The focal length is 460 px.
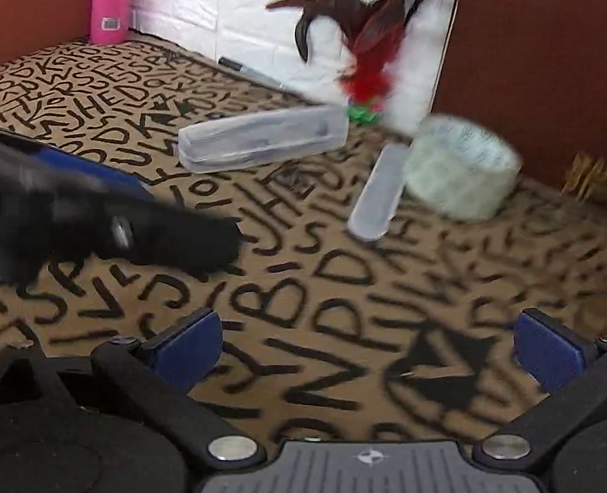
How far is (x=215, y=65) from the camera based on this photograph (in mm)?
581

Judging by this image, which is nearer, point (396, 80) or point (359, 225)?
point (359, 225)

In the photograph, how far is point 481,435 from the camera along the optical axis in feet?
0.673

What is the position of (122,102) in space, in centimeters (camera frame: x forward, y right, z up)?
(46.0, -19.9, 14.9)

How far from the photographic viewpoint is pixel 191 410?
7.1 cm

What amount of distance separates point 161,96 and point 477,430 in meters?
0.442

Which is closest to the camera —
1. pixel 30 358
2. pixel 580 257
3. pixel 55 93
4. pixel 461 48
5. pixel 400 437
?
pixel 30 358

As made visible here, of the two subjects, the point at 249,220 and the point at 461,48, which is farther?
the point at 461,48

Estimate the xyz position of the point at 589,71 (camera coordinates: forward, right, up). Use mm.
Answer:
(338, 253, 154)

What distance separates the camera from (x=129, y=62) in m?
0.555

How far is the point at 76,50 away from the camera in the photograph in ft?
1.892

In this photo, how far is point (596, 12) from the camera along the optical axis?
0.308 m

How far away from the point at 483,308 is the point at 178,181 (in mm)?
240

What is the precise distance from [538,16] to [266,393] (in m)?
0.379

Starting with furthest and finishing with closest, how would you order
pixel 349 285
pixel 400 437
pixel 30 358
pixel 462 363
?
pixel 349 285 → pixel 462 363 → pixel 400 437 → pixel 30 358

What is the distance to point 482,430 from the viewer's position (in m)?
0.207

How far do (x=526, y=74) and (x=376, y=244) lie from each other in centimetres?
23.1

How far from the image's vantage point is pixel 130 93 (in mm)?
477

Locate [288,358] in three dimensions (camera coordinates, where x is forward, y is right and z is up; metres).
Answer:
(0.241, -0.009, -0.059)

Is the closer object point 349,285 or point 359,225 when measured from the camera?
point 349,285

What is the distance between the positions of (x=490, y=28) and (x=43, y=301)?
42.6 centimetres

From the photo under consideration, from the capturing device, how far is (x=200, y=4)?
0.581m

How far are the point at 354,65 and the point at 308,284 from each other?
0.288 meters
